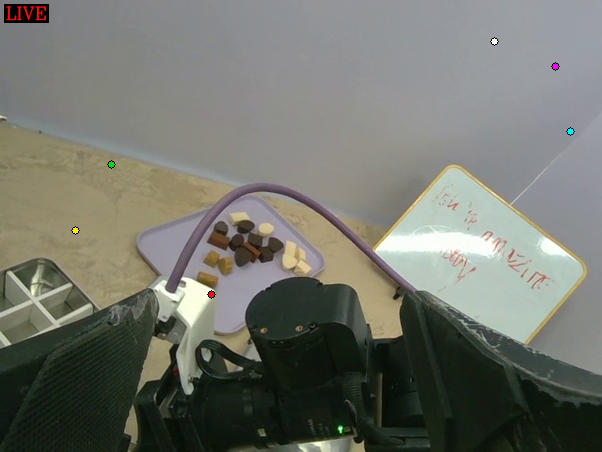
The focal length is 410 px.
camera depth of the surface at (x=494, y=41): 75.7 cm.
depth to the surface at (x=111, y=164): 73.6 cm.
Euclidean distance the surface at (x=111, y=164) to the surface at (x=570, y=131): 100.6 cm.
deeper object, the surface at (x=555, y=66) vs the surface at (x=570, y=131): The surface at (x=570, y=131).
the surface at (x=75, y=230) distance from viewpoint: 59.9 cm.
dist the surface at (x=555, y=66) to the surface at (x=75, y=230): 94.2 cm.
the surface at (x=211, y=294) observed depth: 30.3 cm.
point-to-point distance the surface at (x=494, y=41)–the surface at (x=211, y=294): 74.6 cm.
